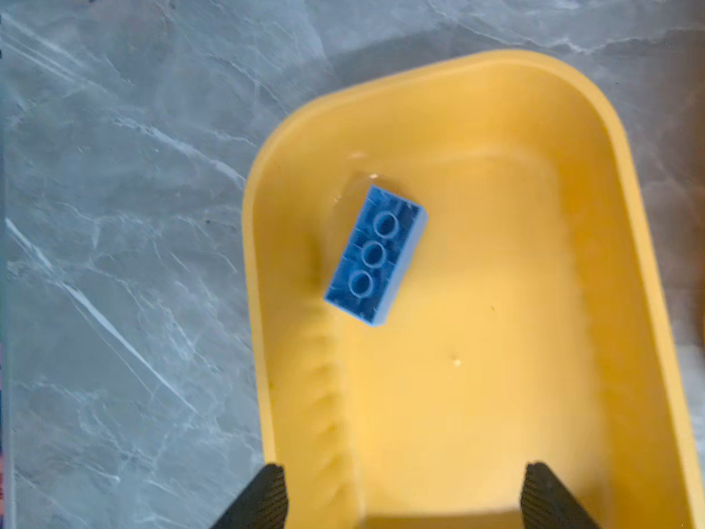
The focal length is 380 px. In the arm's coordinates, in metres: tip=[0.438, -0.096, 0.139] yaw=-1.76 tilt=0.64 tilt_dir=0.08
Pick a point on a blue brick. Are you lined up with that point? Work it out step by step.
Blue brick: at (375, 257)
Spot straight below the gripper: (447, 402)
Error right in the picture ~ -0.034 m
Error up in the picture ~ 0.072 m
Picture right, in the arm's axes = (cos(yaw), sin(yaw)) = (cos(-1.76), sin(-1.76)) = (-0.188, -0.982)
Picture up, in the arm's axes = (-sin(yaw), cos(yaw)) = (0.982, -0.188)
Move = error right * picture right + error up * picture up = -0.034 * (-0.188, -0.982) + 0.072 * (0.982, -0.188) = (0.077, 0.020) m
Target = tip + move = (0.438, -0.096) + (0.077, 0.020) = (0.515, -0.076) m
Distance to move = sqrt(0.077**2 + 0.020**2) = 0.080 m
Lined up (within 0.02 m)? 0.080 >= 0.02, so no
